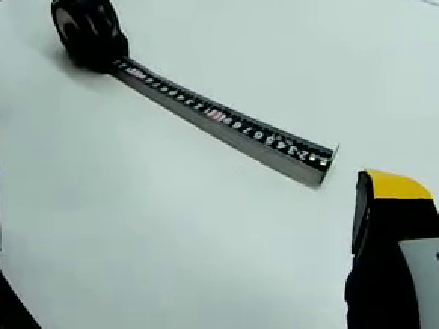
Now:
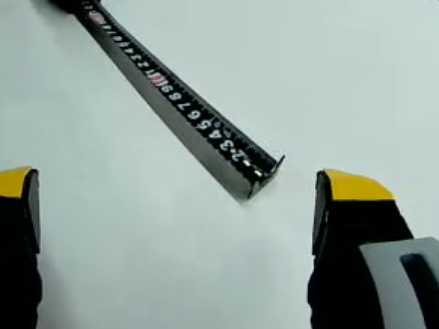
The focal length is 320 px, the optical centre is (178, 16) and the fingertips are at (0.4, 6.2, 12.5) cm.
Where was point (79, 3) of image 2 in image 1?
[111, 64]
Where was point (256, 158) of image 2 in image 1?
[318, 153]
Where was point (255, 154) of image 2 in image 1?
[315, 150]
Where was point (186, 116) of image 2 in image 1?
[253, 138]
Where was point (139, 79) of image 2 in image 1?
[200, 119]
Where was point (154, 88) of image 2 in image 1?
[217, 123]
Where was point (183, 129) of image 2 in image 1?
[252, 148]
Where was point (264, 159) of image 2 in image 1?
[323, 152]
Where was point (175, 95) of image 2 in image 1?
[237, 124]
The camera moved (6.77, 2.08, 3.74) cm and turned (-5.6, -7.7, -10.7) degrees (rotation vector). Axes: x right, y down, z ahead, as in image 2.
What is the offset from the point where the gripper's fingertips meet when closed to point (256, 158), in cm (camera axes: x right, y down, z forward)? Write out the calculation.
In image 1: (318, 153)
Lens distortion: too large to triangulate
Depth ~ 16.7 cm
Right of the camera ~ 4.5 cm
Down from the camera ~ 8.2 cm
From the fingertips = (right, down, depth) - fingertips = (4.5, 8.2, 16.7) - (0.4, 6.2, 12.5) = (4.1, 2.0, 4.2) cm
Between the fingers? no
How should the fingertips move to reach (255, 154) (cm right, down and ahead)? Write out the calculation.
In image 1: (315, 150)
Lens distortion: too large to triangulate
Depth ~ 17.0 cm
Right of the camera ~ 4.5 cm
Down from the camera ~ 8.0 cm
From the fingertips = (right, down, depth) - fingertips = (4.5, 8.0, 17.0) - (0.4, 6.2, 12.5) = (4.1, 1.8, 4.5) cm
Between the fingers? no
